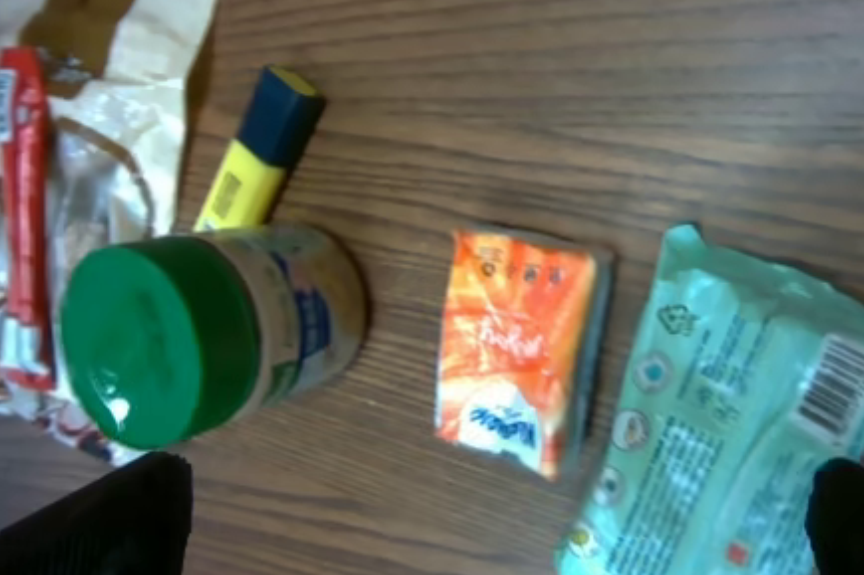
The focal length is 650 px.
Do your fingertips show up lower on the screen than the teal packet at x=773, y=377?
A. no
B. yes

B.

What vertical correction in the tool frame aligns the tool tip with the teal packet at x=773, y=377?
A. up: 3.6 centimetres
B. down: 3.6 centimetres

B.

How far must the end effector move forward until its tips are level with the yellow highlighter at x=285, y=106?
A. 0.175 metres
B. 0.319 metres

A.

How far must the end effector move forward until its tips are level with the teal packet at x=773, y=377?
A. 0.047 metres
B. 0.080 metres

B.

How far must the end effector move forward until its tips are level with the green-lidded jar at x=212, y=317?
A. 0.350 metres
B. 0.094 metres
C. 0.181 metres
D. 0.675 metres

B.

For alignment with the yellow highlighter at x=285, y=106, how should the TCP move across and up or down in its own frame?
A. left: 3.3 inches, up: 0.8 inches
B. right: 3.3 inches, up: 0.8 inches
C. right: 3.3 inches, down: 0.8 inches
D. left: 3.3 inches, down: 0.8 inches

A.

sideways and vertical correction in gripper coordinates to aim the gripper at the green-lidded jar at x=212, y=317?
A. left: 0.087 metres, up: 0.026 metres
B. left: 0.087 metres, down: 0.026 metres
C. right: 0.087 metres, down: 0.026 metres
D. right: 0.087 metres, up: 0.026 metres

B.

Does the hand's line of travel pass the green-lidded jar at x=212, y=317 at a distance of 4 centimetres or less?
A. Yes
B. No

B.

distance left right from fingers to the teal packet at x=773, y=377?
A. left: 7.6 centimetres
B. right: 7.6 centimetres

B.

